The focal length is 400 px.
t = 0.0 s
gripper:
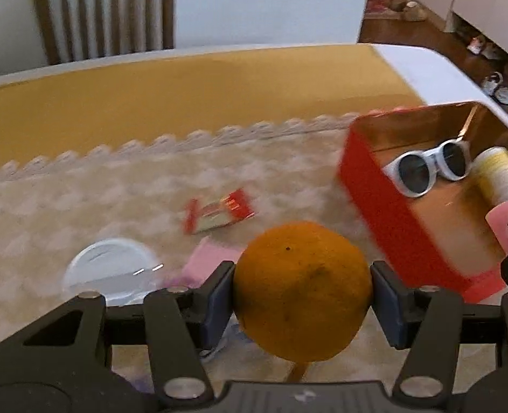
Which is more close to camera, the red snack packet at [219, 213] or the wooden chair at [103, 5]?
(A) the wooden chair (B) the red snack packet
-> B
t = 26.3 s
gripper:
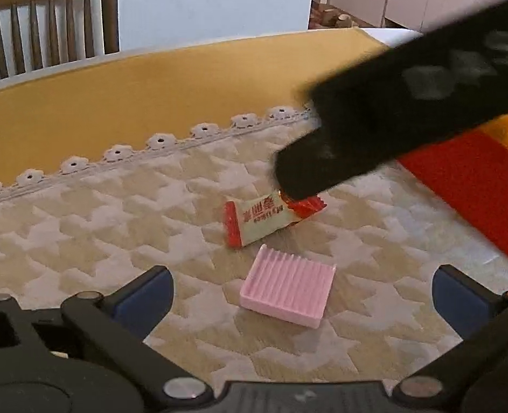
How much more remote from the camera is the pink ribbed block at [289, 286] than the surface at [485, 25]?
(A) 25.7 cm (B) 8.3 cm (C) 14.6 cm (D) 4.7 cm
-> C
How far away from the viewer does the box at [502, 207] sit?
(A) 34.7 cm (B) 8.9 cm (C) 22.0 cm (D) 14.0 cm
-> C
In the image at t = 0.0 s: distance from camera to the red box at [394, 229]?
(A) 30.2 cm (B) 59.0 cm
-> A
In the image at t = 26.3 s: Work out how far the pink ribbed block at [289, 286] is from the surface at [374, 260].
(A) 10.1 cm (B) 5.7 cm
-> B
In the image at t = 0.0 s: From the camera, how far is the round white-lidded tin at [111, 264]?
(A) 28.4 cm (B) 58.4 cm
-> A
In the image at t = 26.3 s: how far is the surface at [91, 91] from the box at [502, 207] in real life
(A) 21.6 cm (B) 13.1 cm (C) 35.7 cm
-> C
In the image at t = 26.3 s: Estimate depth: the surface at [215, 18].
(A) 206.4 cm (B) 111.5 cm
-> B
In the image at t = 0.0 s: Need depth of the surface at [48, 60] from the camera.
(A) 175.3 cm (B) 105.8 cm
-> B
